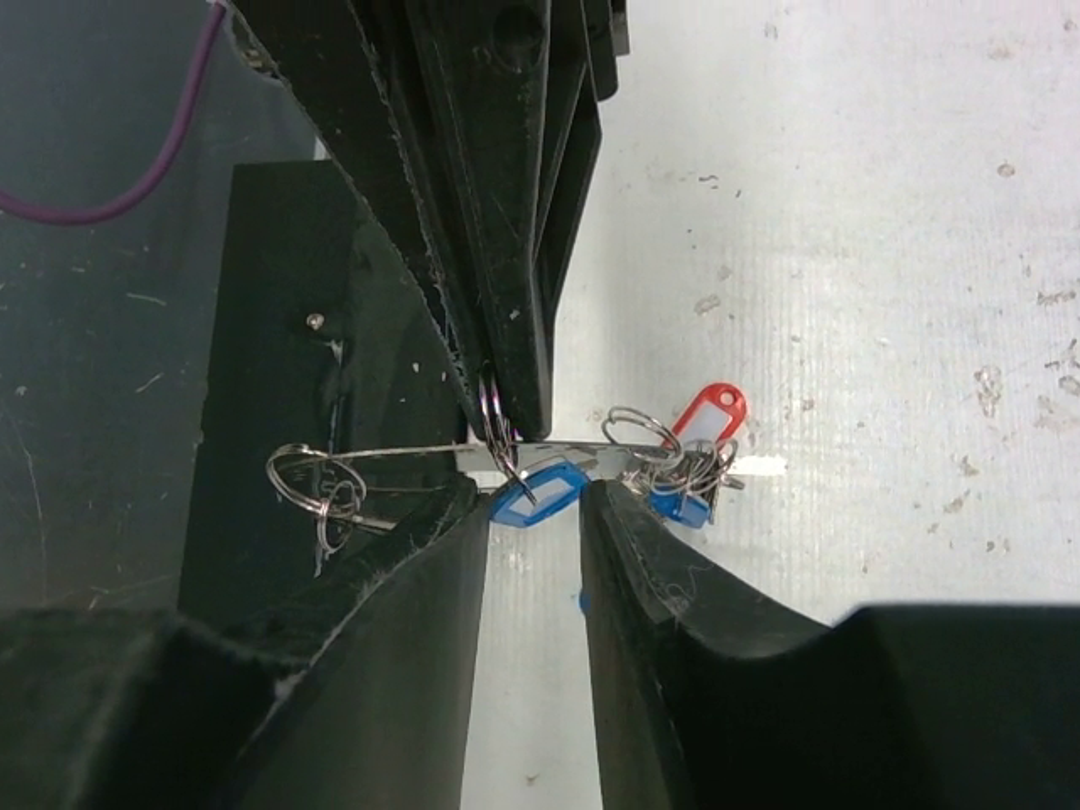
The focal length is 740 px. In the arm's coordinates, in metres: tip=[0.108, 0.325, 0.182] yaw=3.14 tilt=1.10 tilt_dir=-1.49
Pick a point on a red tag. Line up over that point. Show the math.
Red tag: at (711, 421)
Going straight down, the gripper lands at: (606, 532)
Gap right in the image ≈ 0.048 m
Gap up in the image ≈ 0.047 m
Image right, in the arm's axes = (cos(yaw), sin(yaw)) = (cos(3.14), sin(3.14)) = (-1.000, 0.002)
Image up, in the arm's axes = (-sin(yaw), cos(yaw)) = (-0.002, -1.000)
Move = gap right × image right + gap up × image up = 0.048 × (-1.000, 0.002) + 0.047 × (-0.002, -1.000) = (-0.048, -0.047) m
Goal = tip + move = (0.108, 0.325) + (-0.048, -0.047) = (0.060, 0.278) m
Length of the move = √((-0.048)² + (-0.047)²) = 0.067 m
Lined up already (within 0.02 m)? 0.067 ≥ 0.02, so no
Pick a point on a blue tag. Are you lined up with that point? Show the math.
Blue tag: at (685, 510)
Going straight down, the gripper lands at: (606, 532)
Gap right in the image ≈ 0.035 m
Gap up in the image ≈ 0.008 m
Image right, in the arm's axes = (cos(yaw), sin(yaw)) = (cos(3.14), sin(3.14)) = (-1.000, 0.002)
Image up, in the arm's axes = (-sin(yaw), cos(yaw)) = (-0.002, -1.000)
Move = gap right × image right + gap up × image up = 0.035 × (-1.000, 0.002) + 0.008 × (-0.002, -1.000) = (-0.035, -0.008) m
Goal = tip + move = (0.108, 0.325) + (-0.035, -0.008) = (0.073, 0.317) m
Length of the move = √((-0.035)² + (-0.008)²) = 0.036 m
Lined up (within 0.02 m)? 0.036 ≥ 0.02, so no
